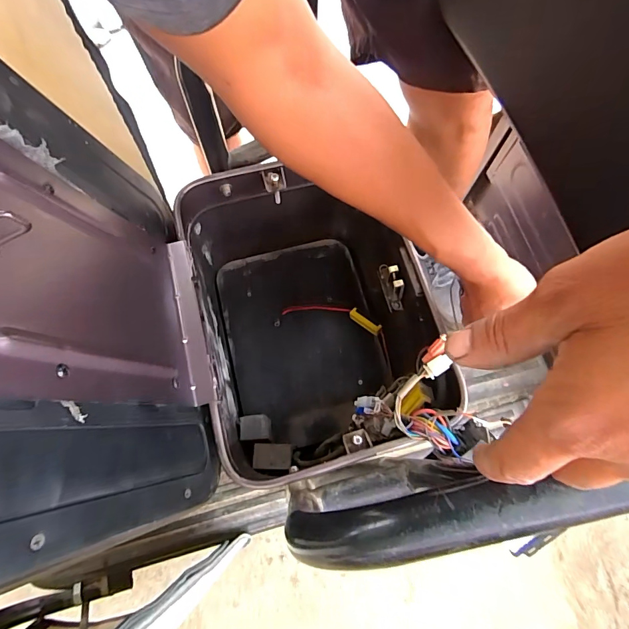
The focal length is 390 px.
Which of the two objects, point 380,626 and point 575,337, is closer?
point 575,337

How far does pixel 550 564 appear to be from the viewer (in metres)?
0.805

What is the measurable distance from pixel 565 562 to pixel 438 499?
839mm

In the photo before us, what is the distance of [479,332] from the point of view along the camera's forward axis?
17.3cm

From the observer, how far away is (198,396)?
43.6 cm

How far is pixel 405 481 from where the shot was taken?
0.389 meters

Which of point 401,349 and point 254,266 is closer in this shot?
point 401,349

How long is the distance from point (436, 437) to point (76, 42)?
1.945ft

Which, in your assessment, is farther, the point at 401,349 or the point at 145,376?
the point at 401,349

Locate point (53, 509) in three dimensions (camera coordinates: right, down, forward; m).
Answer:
(-0.167, 0.125, 0.250)

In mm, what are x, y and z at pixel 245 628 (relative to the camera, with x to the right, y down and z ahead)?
(-133, 603, 758)

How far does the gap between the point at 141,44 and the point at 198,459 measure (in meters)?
0.548

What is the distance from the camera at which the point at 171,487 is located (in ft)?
1.184

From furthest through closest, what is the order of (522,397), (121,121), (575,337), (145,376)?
(522,397)
(121,121)
(145,376)
(575,337)

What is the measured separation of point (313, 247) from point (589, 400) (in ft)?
2.181

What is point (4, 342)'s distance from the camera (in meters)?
0.253

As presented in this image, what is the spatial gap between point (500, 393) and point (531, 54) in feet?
1.981

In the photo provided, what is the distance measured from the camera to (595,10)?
0.235 m

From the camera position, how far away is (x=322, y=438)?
0.642 metres

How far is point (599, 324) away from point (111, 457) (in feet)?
1.075

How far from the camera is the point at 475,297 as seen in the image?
402mm

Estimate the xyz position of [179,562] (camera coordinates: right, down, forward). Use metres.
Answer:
(-0.271, 0.497, 0.788)

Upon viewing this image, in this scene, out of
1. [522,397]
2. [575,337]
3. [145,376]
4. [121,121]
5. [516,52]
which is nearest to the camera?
[575,337]
